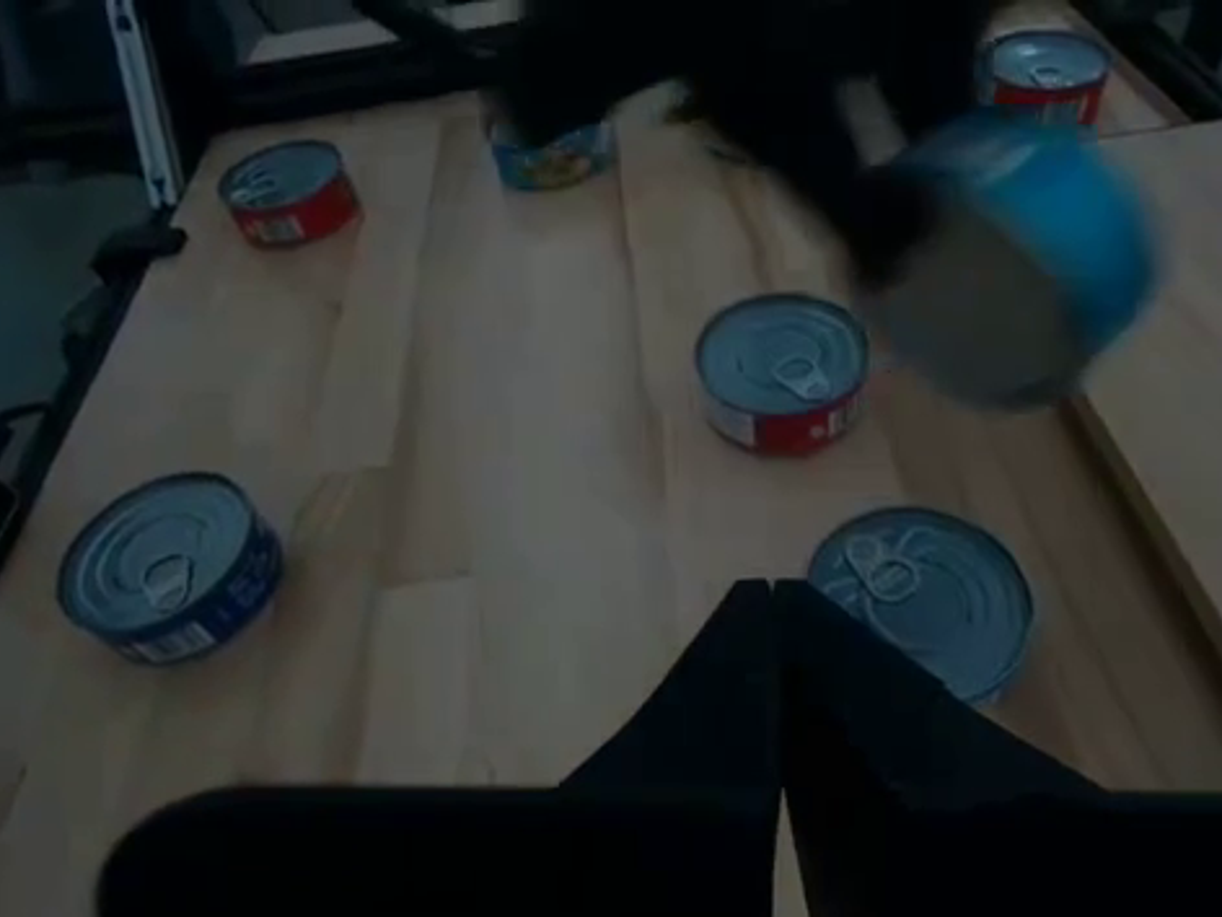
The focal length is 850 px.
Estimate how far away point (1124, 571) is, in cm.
35.2
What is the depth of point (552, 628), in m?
0.362
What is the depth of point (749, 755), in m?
0.062
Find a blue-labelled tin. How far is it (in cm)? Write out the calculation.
Position in the image: (1021, 288)
Edges: (893, 163), (1106, 344)
Size in the image = √((1106 − 893)² + (344 − 163)²) = 280 px
True size ≈ 7.2 cm
Depth = focal length × true size ÷ size in the image = 850 × 7.2 ÷ 280 = 21.9 cm
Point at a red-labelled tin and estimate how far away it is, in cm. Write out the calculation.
Position in the image: (283, 190)
Edges: (232, 214), (345, 176)
Size in the image = √((345 − 232)² + (214 − 176)²) = 119 px
True size ≈ 7.7 cm
Depth = focal length × true size ÷ size in the image = 850 × 7.7 ÷ 119 = 55.0 cm
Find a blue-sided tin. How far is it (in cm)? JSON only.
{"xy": [169, 573], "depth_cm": 36.5}
